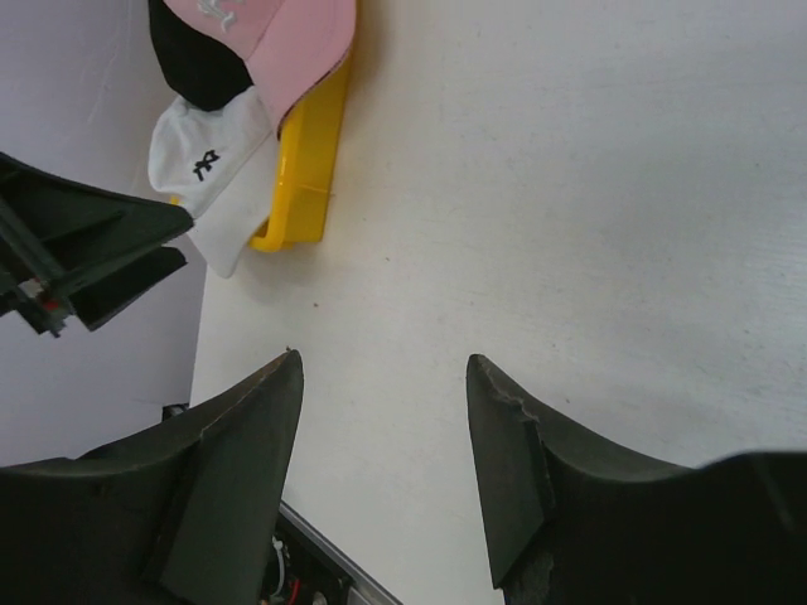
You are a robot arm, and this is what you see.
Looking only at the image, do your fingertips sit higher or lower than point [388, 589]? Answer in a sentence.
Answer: The fingertips are higher in the image.
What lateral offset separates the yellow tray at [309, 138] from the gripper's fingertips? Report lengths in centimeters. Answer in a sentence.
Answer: For the fingers to line up with the yellow tray at [309, 138], the hand should shift 8.0 cm to the left.
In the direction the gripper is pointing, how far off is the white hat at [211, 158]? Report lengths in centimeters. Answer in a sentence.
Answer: Measured along the approach axis, the fingertips are short of the white hat at [211, 158] by 34.2 cm.
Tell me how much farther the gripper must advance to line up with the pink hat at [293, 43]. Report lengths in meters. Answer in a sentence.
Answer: Looking down the gripper's axis, the fingertips are behind the pink hat at [293, 43] by 0.333 m.
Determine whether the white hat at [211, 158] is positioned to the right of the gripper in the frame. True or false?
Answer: false
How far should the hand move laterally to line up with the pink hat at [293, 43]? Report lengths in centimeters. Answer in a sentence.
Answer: Measured left/right from the fingertips, the pink hat at [293, 43] sits 8.5 cm to the left.
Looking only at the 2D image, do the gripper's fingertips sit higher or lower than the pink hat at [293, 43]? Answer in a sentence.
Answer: In the 2D image, the gripper's fingertips appear lower than the pink hat at [293, 43].
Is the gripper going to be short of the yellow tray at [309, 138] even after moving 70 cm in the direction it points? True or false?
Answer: false
